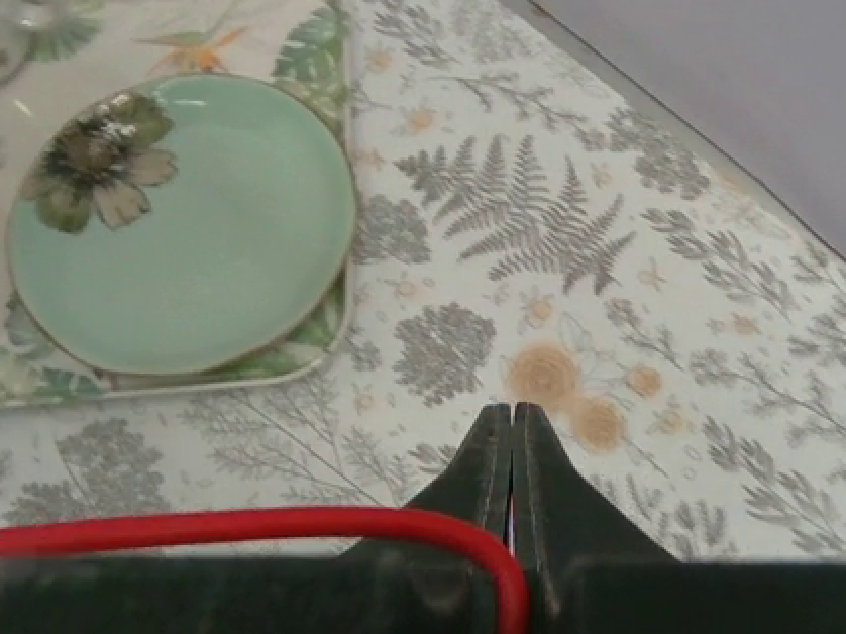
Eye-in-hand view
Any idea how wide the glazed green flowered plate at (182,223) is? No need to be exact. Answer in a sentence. Width-wise, the glazed green flowered plate at (182,223) comes in at 8 inches.
